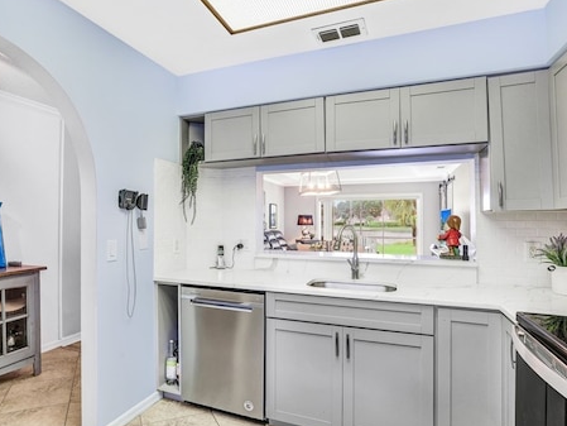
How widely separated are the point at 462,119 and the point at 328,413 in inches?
76.1

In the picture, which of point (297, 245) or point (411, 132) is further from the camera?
point (297, 245)

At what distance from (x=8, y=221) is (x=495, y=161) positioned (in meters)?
3.94

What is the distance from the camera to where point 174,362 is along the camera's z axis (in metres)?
2.75

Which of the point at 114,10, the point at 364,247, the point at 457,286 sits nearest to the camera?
the point at 114,10

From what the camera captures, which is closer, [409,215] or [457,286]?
[457,286]

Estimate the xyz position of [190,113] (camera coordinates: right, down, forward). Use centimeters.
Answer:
(-75, -79, 300)

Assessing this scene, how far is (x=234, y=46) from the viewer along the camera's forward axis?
2.62 m

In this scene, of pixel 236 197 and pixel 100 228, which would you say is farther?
pixel 236 197

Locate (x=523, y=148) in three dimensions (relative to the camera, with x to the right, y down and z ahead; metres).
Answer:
(1.36, -0.37, 2.37)

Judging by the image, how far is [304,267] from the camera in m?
3.01

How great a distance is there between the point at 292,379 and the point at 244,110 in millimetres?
1901

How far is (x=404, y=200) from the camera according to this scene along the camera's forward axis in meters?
3.26

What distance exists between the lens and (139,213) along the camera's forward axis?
101 inches

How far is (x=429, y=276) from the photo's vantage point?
273 cm

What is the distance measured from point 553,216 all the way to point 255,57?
2.20 m

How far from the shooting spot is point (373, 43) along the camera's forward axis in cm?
258

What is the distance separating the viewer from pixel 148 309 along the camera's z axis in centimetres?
265

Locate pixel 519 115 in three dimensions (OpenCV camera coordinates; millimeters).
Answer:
(1345, -556, 2376)

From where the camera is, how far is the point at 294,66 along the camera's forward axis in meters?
2.75

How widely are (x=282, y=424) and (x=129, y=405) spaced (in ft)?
3.36

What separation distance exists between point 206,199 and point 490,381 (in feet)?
7.56

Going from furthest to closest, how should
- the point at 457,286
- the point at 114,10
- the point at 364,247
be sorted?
the point at 364,247 > the point at 457,286 > the point at 114,10
